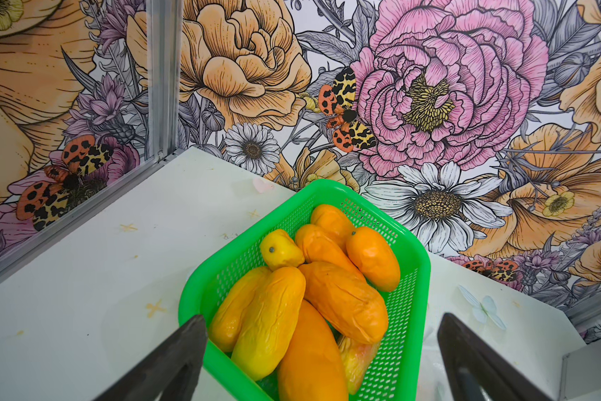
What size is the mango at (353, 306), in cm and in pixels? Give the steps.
Physical size ≈ 13.8 cm
Edge pixels: (303, 264), (384, 333)
Size in the image = sqrt((384 - 303)^2 + (333 - 264)^2) = 106 px
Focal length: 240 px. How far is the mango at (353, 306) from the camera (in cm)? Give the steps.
Distance from the camera = focal length * physical size / size in the image = 240 * 13.8 / 106 = 31.2 cm
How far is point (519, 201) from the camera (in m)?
0.532
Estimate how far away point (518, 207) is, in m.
0.540
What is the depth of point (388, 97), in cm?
44.4
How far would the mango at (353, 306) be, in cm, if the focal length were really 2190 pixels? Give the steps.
Distance from the camera = focal length * physical size / size in the image = 2190 * 13.8 / 106 = 285.1 cm
